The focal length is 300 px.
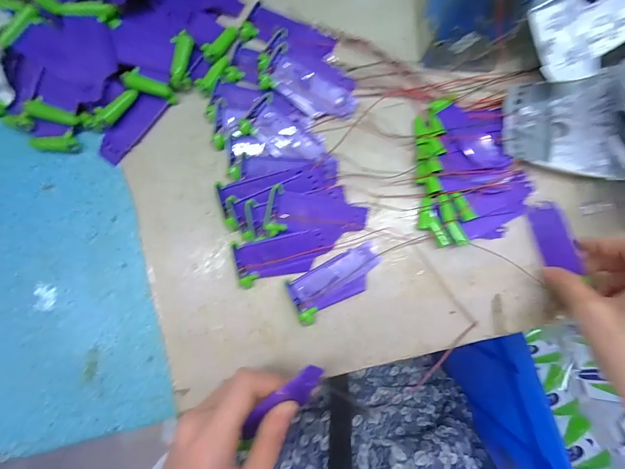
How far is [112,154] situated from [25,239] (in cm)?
11.1

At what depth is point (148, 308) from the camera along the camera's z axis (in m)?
0.27

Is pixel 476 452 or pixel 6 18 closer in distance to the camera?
pixel 6 18

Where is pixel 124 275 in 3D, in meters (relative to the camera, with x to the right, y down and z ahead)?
(-0.170, 0.037, 0.272)

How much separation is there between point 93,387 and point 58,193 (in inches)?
6.97

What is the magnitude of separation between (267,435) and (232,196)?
0.591 ft

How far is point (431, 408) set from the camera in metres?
0.39

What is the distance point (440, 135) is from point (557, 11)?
0.431 feet

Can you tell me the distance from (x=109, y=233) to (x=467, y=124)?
347 millimetres

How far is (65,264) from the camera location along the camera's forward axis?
0.28 m

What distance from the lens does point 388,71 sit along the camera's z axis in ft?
0.97

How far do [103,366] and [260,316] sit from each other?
141mm

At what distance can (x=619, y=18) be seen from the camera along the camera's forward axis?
0.24m

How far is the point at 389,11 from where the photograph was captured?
0.31m

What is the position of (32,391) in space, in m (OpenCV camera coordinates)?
(-0.249, 0.139, 0.268)

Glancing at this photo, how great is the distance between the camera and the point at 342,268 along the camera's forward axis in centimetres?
27.4

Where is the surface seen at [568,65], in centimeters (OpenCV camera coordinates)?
(21.9, -14.5, 25.8)

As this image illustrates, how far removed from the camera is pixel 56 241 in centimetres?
27.7

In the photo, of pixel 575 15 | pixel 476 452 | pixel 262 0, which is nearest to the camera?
pixel 575 15

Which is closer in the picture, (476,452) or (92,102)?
(92,102)

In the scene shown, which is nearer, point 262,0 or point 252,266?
point 252,266

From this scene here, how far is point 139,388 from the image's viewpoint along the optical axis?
0.856ft

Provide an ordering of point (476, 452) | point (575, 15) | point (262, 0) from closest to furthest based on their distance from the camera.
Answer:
1. point (575, 15)
2. point (262, 0)
3. point (476, 452)
